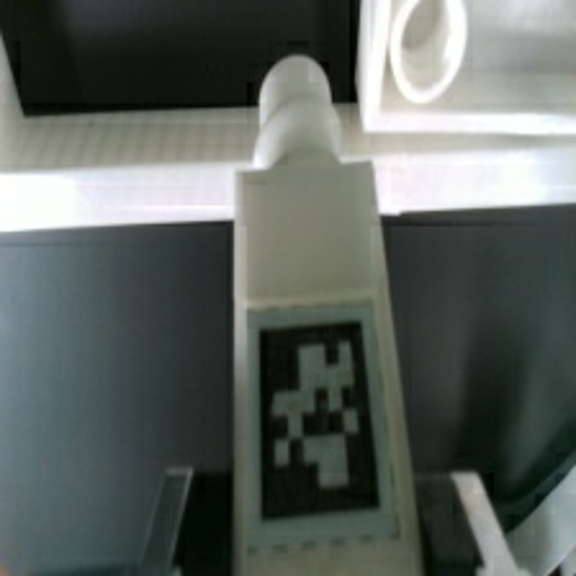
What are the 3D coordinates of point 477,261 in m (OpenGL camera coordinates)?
(0.123, 0.008, -0.271)

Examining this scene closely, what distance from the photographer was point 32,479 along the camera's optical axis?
14.02 inches

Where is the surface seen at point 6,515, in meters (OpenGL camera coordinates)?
(-0.267, -0.122, -0.379)

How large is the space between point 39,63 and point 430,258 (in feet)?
0.775

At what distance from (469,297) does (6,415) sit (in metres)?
0.355

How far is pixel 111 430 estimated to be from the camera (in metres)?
0.332

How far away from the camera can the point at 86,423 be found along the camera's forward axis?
32.7 cm

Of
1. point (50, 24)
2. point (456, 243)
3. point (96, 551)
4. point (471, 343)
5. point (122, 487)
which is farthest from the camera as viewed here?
point (96, 551)

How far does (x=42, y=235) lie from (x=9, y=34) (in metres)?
0.075

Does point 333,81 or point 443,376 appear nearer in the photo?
point 333,81

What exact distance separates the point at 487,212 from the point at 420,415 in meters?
0.119

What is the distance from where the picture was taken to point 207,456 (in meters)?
0.350

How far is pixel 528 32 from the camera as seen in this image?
0.209m

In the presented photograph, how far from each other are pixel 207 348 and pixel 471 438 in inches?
8.97

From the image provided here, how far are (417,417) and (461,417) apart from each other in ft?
0.120

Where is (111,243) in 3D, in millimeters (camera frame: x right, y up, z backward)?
(-114, 14, -258)

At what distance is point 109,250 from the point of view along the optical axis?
26.0 cm

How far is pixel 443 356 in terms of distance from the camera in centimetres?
30.8

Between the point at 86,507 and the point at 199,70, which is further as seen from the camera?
the point at 86,507

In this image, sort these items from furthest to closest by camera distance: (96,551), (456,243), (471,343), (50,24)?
1. (96,551)
2. (471,343)
3. (456,243)
4. (50,24)

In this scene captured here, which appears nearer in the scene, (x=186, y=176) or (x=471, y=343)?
(x=186, y=176)

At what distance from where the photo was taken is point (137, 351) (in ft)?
0.972

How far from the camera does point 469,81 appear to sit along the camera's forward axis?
213 millimetres
